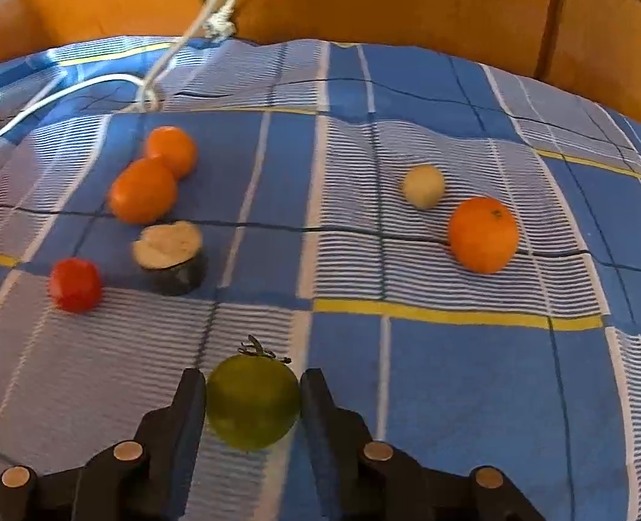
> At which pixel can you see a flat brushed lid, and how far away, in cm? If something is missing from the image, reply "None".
None
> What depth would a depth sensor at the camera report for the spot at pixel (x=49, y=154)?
about 25 cm
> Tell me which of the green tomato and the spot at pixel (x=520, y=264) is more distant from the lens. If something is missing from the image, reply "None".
the spot at pixel (x=520, y=264)
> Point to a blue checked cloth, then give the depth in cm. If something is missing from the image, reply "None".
(x=474, y=390), 15 cm
